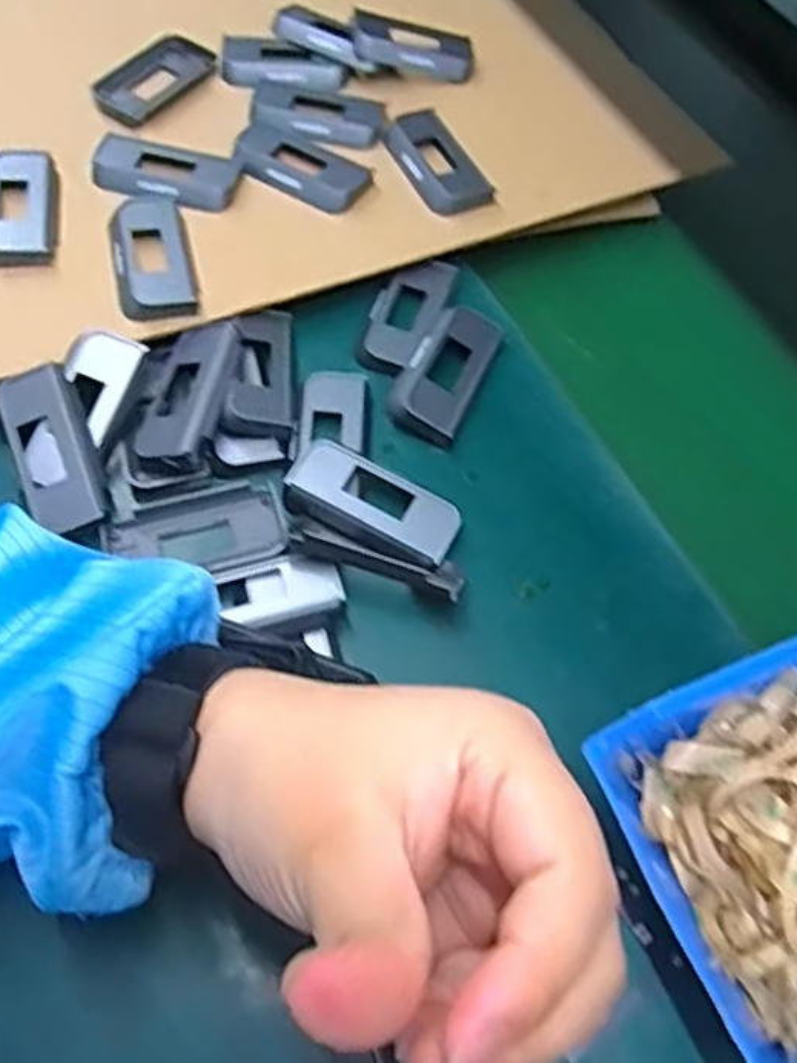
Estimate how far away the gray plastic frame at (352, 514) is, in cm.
37.8
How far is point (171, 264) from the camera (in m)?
0.42
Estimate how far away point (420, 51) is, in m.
0.51
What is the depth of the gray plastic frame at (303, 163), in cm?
46.2
